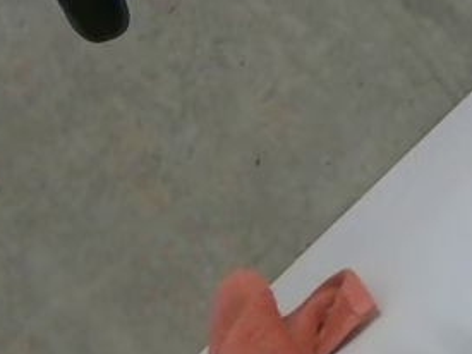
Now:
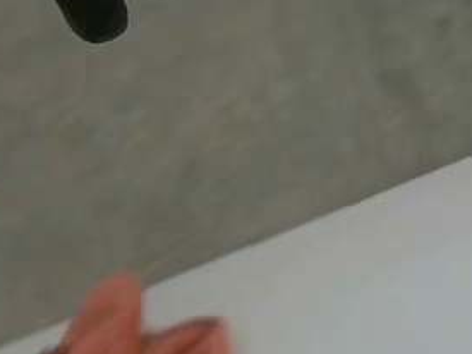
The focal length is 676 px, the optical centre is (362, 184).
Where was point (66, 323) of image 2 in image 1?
[206, 348]
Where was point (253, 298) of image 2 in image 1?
[369, 247]
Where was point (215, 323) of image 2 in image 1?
[343, 276]
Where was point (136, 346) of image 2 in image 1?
[279, 322]
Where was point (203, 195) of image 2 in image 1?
[283, 180]
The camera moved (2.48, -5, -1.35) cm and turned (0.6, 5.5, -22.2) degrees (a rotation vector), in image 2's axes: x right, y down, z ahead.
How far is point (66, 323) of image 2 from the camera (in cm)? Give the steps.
In image 1: (206, 348)
Lens distortion: small
Corrected for the turn = (206, 348) rotated by (-0.6, -5.5, 22.2) degrees = (83, 274)
Shift in y = 274 - 323 = -49 px
Pixels from centre = 274 - 184 = 90 px
Depth = (focal length * move down - pixels from centre * move ahead) / shift = (676 * (-5) - 90 * (-1.35)) / (-49) = (-3380 - (-121.5)) / (-49) = -3258.5 / (-49) = 66.5 cm
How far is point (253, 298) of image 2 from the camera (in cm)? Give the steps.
In image 1: (369, 247)
Lens distortion: small
Corrected for the turn = (369, 247) rotated by (-0.6, -5.5, 22.2) degrees = (280, 240)
Shift in y = 240 - 298 = -58 px
Pixels from centre = 240 - 184 = 56 px
Depth = (focal length * move down - pixels from centre * move ahead) / shift = (676 * (-5) - 56 * (-1.35)) / (-58) = (-3380 - (-75.6)) / (-58) = -3304.4 / (-58) = 57.0 cm
